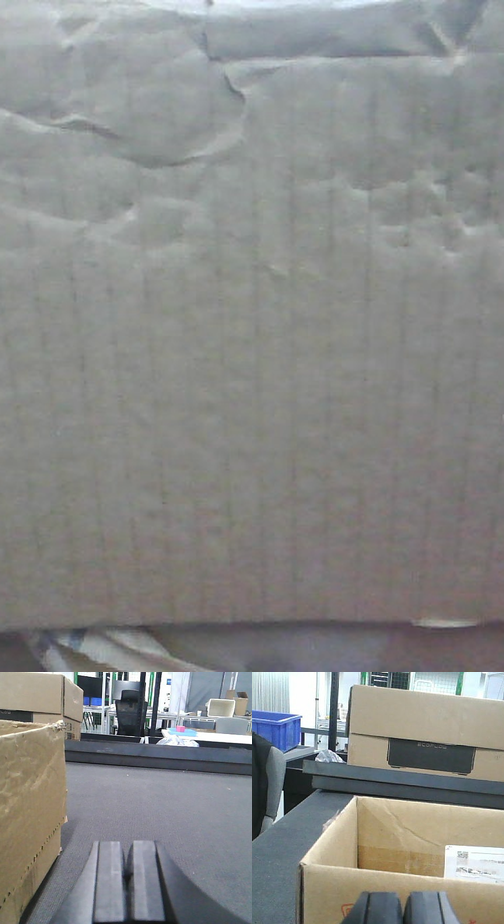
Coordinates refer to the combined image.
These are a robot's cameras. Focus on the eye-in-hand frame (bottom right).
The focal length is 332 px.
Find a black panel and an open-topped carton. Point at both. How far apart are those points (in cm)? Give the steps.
Black panel: at (432, 757), depth: about 93.6 cm
Open-topped carton: at (323, 894), depth: about 19.8 cm
Gap in the image plane: about 26.1 cm
Depth gap = 93.6 - 19.8 = 73.8 cm
Total distance = sqrt(gap in the image plane^2 + depth gap^2) = sqrt(26.1^2 + 73.8^2) = 78.3 cm
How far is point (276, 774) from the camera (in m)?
1.048
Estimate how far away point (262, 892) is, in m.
0.434
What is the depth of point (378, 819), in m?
0.316
